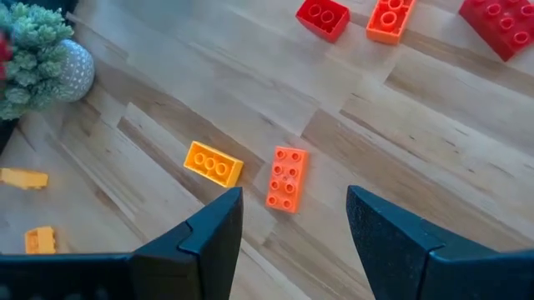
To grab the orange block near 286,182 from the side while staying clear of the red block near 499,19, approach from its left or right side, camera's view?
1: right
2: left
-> 2
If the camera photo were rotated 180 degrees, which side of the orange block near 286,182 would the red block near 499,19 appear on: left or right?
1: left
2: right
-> 1
